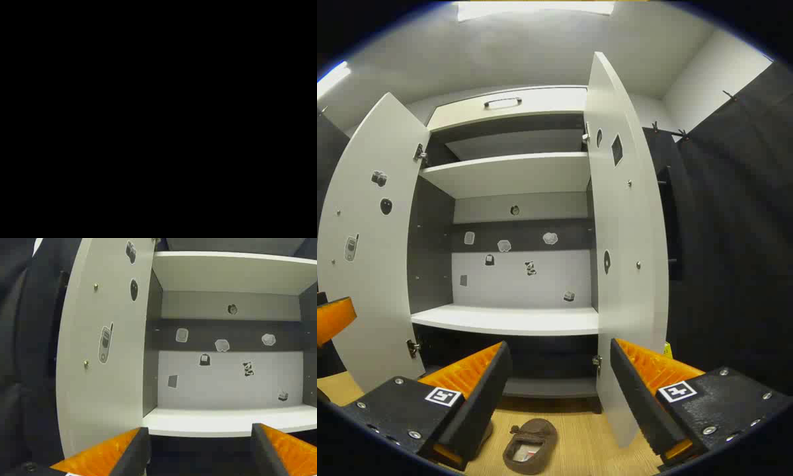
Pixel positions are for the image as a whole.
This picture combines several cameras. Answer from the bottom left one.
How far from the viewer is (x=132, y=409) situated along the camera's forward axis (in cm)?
43.2

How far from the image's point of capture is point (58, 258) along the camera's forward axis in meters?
1.13

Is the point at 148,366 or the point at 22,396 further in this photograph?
the point at 22,396

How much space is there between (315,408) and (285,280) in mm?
504

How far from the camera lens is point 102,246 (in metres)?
0.25

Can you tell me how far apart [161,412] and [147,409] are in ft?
0.28

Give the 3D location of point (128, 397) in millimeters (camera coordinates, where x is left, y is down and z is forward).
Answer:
(58, 87, 406)

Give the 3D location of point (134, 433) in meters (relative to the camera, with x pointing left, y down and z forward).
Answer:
(0.020, 0.067, 0.158)

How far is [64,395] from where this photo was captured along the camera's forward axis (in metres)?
0.21

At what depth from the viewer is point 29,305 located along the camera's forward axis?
103.5cm

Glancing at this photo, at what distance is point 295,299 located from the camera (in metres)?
0.70

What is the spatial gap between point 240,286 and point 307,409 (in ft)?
1.79

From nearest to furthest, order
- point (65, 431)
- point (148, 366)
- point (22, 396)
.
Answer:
1. point (65, 431)
2. point (148, 366)
3. point (22, 396)

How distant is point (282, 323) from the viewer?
71.4cm

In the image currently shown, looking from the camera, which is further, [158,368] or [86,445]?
[158,368]

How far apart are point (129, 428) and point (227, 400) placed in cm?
47.1

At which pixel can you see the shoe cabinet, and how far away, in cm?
[236, 272], 58.2 cm

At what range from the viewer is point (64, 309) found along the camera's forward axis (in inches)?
8.69
